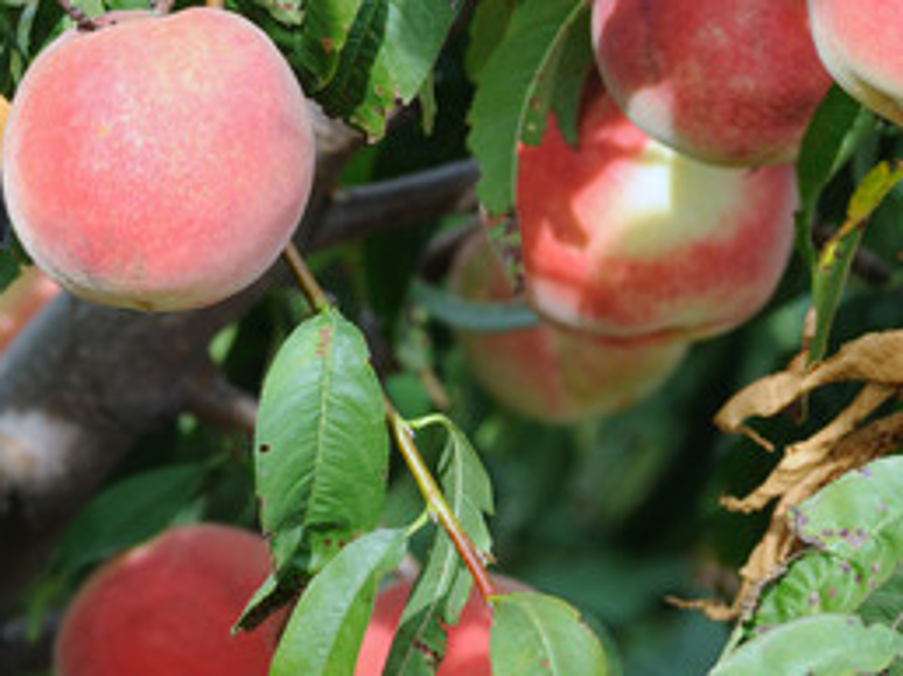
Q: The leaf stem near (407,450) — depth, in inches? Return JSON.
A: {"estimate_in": 30}
